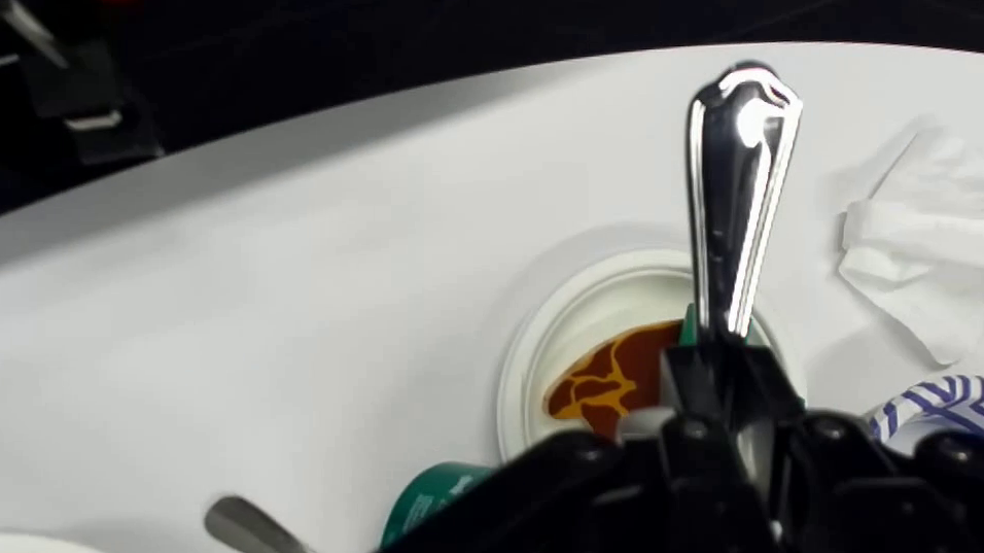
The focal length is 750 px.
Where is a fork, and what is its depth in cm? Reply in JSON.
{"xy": [745, 184], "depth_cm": 15.7}
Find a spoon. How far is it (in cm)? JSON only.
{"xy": [269, 541], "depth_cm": 31.6}
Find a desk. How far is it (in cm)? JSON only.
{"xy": [324, 282], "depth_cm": 33.0}
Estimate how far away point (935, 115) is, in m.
0.426
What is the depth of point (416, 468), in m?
0.337
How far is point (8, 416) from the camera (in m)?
0.295
